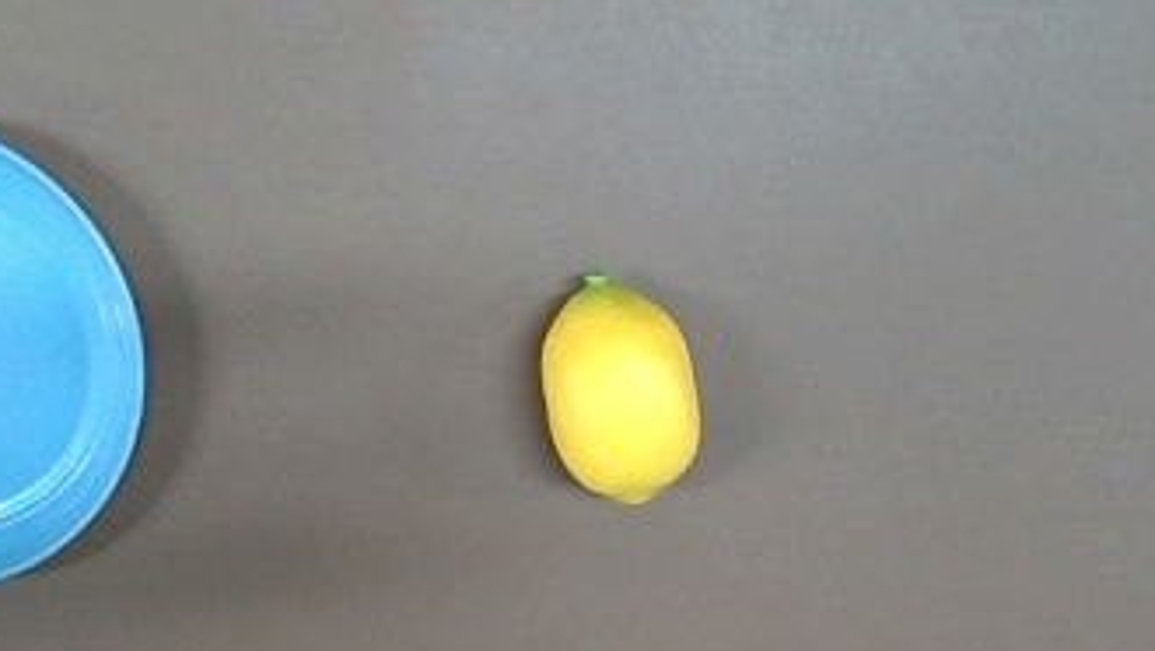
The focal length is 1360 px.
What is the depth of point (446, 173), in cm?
56.1
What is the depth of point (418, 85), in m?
0.553
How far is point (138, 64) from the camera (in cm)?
55.2
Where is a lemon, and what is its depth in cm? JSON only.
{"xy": [617, 355], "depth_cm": 52.0}
